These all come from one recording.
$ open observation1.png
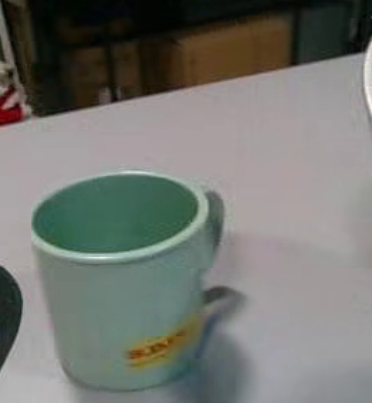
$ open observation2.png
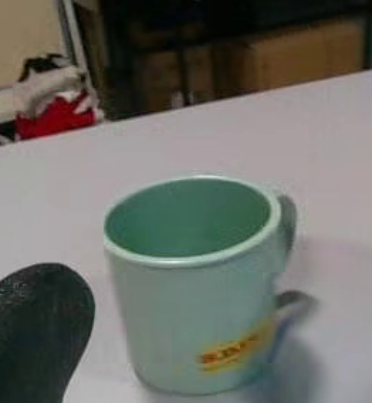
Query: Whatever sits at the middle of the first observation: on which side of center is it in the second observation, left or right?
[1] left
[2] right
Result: 2
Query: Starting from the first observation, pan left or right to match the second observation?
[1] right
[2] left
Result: 2
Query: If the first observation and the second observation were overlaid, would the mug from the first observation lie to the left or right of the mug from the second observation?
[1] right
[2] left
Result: 2
